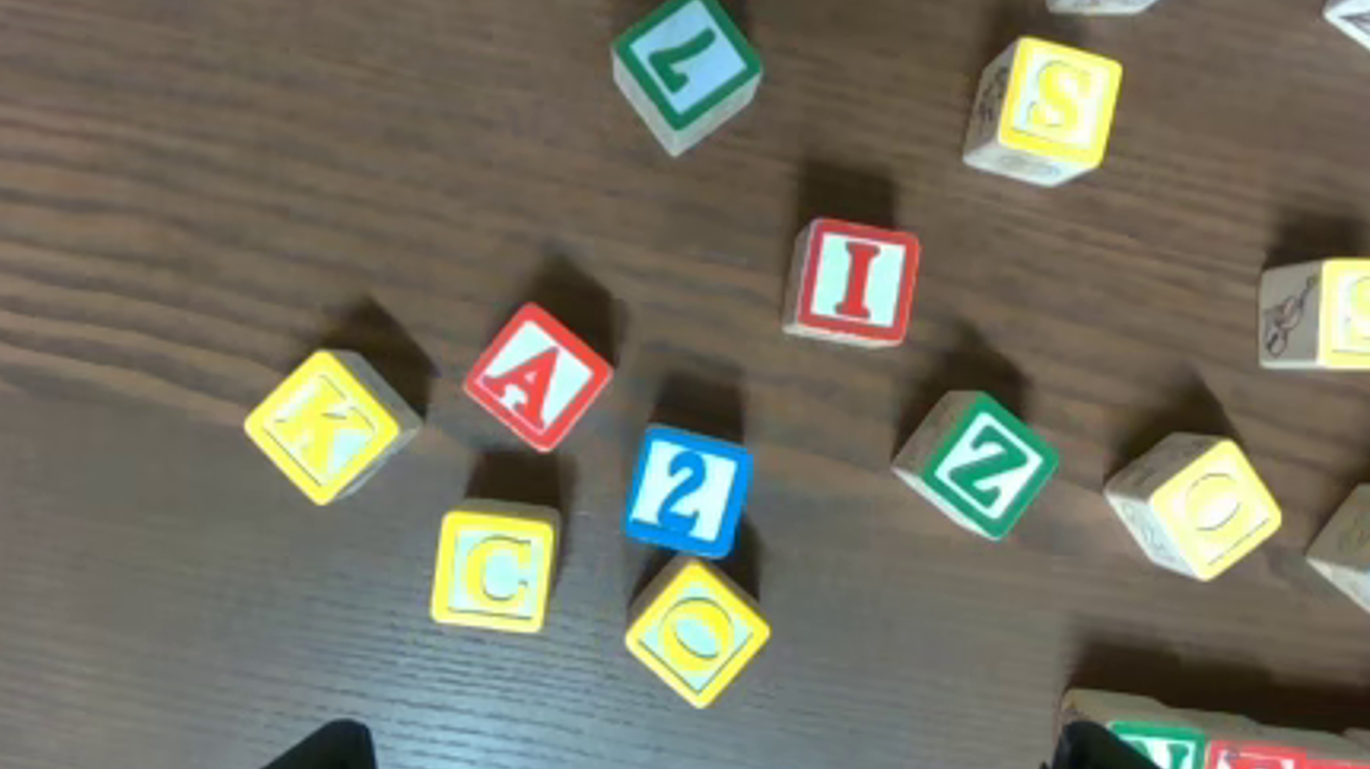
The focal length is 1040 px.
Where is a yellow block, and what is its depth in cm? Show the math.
Pixel: (700, 633)
Endpoints: (647, 588), (741, 668)
Size in the image = √((741 − 647)² + (668 − 588)²) = 123 px
Physical size ≈ 3.3 cm
Depth = focal length × physical size ÷ size in the image = 1040 × 3.3 ÷ 123 = 27.9 cm
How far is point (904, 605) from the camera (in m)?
0.31
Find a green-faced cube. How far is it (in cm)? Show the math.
Pixel: (685, 61)
Endpoints: (646, 16), (723, 118)
Size in the image = √((723 − 646)² + (118 − 16)²) = 128 px
Physical size ≈ 3.3 cm
Depth = focal length × physical size ÷ size in the image = 1040 × 3.3 ÷ 128 = 26.8 cm
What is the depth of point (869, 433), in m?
0.31
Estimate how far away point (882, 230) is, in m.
0.28
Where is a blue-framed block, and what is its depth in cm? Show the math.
Pixel: (678, 532)
Endpoints: (674, 547), (702, 436)
Size in the image = √((702 − 674)² + (547 − 436)²) = 114 px
Physical size ≈ 3.0 cm
Depth = focal length × physical size ÷ size in the image = 1040 × 3.0 ÷ 114 = 27.4 cm
